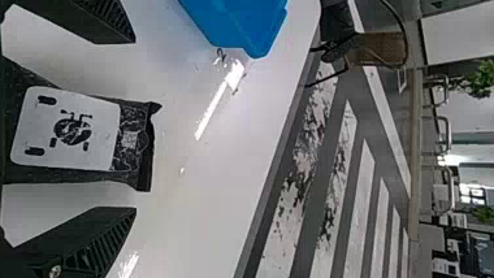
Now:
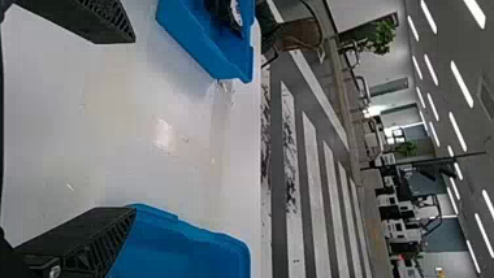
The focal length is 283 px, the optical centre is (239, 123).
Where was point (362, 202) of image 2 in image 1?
[412, 259]
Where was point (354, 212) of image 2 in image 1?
[399, 268]
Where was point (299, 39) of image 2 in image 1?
[378, 55]
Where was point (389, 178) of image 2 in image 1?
[454, 242]
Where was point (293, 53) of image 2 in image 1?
[367, 71]
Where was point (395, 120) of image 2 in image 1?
[478, 177]
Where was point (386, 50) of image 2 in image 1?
[486, 94]
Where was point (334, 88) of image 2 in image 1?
[409, 124]
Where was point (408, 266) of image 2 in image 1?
out of view
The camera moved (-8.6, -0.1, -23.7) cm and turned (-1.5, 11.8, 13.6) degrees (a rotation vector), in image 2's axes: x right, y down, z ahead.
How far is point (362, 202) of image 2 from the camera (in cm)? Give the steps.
Match in image 1: (412, 259)
Lens distortion: small
Without the rotation = (412, 259) rotated by (1.5, -11.8, -13.6) degrees = (361, 204)
Parallax in y = 204 − 202 = 2 px, too small to triangulate
Depth ≈ 649.9 cm
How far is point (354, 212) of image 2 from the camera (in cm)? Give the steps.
Match in image 1: (399, 268)
Lens distortion: small
Without the rotation = (399, 268) rotated by (1.5, -11.8, -13.6) degrees = (353, 215)
Parallax in y = 215 − 212 = 3 px, too small to triangulate
Depth ≈ 549.5 cm
